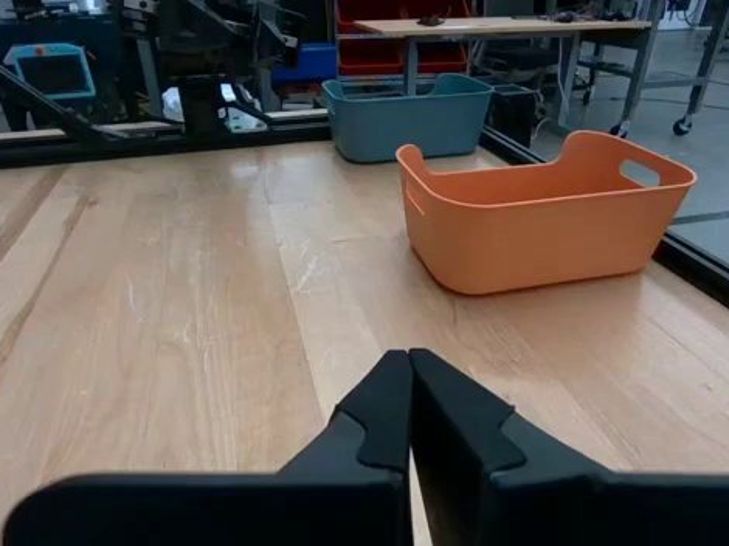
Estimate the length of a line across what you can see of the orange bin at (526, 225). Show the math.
Real size ≈ 19.5 cm
Edges: (407, 222), (679, 202)
Apparent size = √((679 - 407)² + (222 - 202)²) = 273 px
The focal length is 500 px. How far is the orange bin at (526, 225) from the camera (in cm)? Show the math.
Depth = focal length · real size / apparent size = 500 · 19.5 / 273 = 35.7 cm
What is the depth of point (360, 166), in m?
0.622
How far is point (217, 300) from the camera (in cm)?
37.3
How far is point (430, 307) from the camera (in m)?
0.362
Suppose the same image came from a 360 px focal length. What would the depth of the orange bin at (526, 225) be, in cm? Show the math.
Depth = focal length · real size / apparent size = 360 · 19.5 / 273 = 25.7 cm
